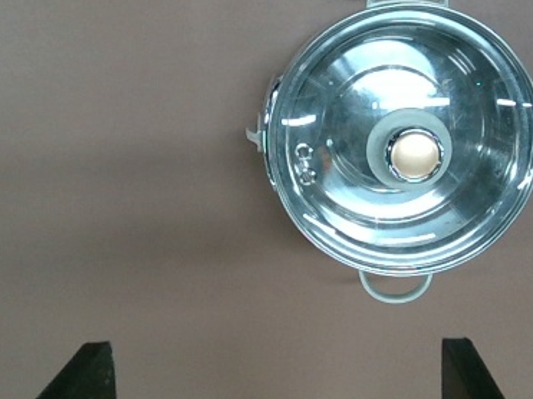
In the approach direction, what's the distance between the fingertips and the pot near (x=395, y=137) in inches? A rough figure will do. Answer: 11
If I want the fingers aimed exactly at the pot near (x=395, y=137), how do I shift them without going forward in inches? A rough figure will do. Answer: right 3 and up 1
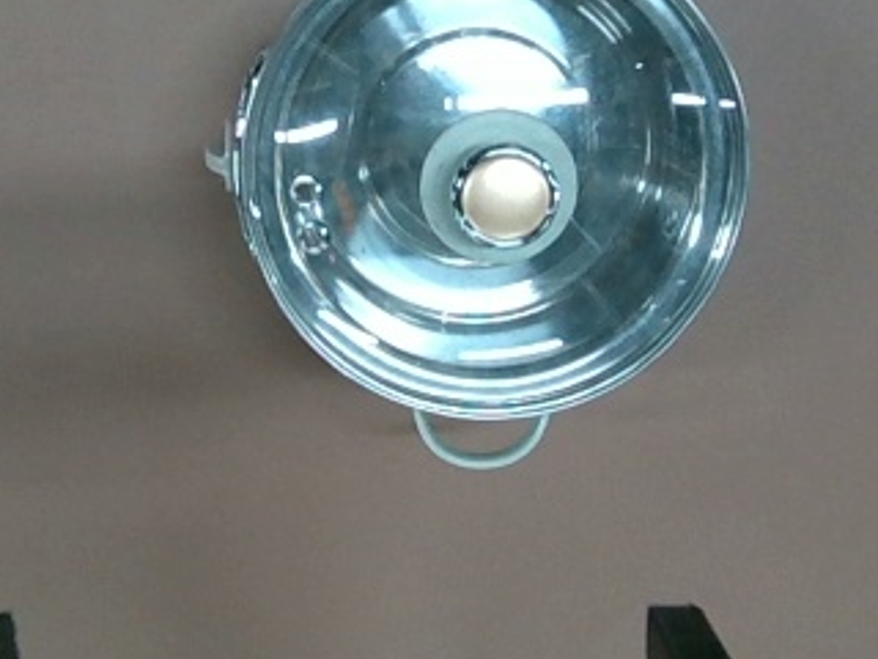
In the approach direction, what's the distance between the fingertips and the pot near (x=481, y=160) in inches? A rough figure will do. Answer: 12
If I want the fingers aimed exactly at the pot, how do I shift them without going forward in inches? A rough figure will do. Answer: right 2 and up 2
